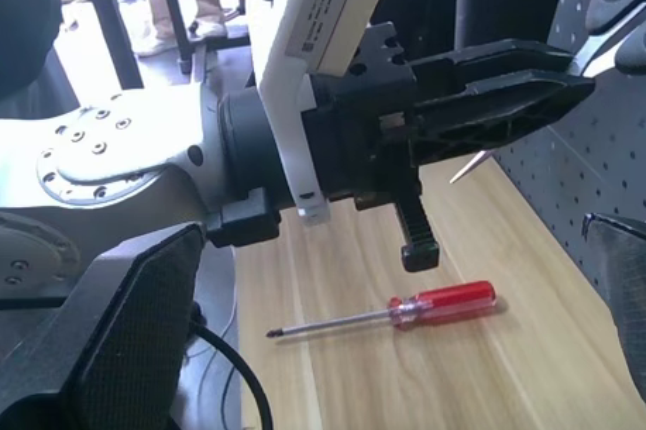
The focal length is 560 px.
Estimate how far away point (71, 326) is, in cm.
6.7
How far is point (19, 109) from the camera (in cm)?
69.5
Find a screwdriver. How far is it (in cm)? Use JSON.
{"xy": [445, 303], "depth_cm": 43.6}
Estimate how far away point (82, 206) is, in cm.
18.6
